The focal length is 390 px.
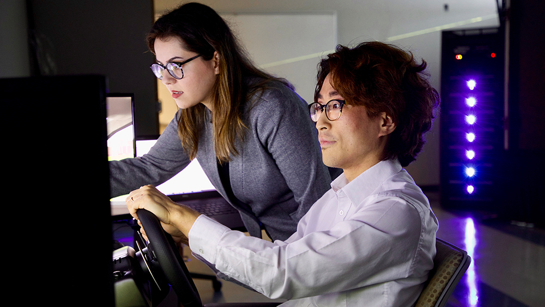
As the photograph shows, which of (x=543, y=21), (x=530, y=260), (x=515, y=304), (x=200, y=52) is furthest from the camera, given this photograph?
(x=543, y=21)

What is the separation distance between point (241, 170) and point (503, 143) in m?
4.26

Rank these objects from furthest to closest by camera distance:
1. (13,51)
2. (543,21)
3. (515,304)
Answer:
1. (543,21)
2. (515,304)
3. (13,51)

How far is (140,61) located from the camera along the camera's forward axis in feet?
7.70

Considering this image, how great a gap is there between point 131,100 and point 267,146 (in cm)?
82

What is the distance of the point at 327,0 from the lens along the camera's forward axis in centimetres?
544

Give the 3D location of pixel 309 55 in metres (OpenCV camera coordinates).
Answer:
(0.51, -1.35, 5.41)

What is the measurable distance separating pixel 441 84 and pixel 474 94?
1.31 feet

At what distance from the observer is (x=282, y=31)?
533 centimetres

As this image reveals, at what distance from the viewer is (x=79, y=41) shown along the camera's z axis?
2256mm

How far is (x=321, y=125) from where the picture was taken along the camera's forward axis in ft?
3.33

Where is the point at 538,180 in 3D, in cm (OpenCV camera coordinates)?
(272, 28, 401)

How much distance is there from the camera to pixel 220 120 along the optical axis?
1351mm

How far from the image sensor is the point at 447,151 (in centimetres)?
489

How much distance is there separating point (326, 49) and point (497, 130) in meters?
2.37

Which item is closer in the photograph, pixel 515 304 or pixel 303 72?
pixel 515 304

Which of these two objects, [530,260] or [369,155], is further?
[530,260]

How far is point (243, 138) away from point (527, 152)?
3928 mm

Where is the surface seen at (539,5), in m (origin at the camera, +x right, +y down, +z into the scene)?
(2.71, -1.50, 3.97)

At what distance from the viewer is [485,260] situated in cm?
323

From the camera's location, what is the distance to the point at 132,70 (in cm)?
234

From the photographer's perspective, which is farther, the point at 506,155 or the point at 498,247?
the point at 506,155

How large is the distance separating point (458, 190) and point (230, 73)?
14.4 feet
